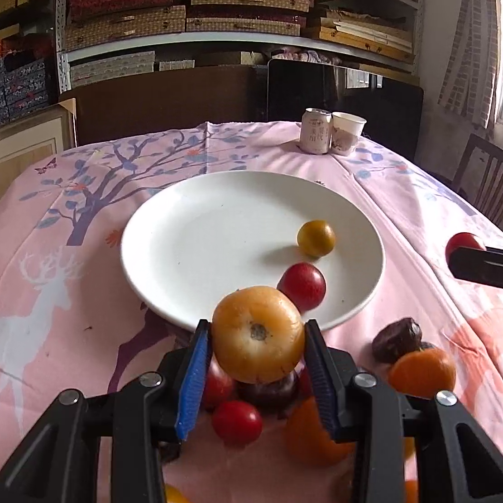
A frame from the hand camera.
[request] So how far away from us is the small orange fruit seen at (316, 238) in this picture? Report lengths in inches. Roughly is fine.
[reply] 11 in
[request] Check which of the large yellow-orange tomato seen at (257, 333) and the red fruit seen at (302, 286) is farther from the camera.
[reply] the red fruit
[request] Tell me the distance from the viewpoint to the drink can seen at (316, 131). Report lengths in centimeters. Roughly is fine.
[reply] 51 cm
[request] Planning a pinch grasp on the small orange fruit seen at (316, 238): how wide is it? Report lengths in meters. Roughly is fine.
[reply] 0.04 m
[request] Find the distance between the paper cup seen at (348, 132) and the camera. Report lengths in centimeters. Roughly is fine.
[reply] 51 cm
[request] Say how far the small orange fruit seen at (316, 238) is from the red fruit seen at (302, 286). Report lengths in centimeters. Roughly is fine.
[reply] 8 cm
